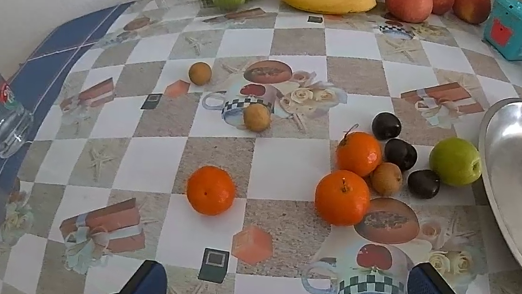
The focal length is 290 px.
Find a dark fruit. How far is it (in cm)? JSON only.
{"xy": [399, 152], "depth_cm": 22.1}
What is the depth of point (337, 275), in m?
0.19
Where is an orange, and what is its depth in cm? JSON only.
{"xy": [209, 188], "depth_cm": 20.1}
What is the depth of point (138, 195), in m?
0.23
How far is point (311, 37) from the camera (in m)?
0.33
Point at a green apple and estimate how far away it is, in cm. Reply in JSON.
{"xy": [454, 159], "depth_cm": 19.4}
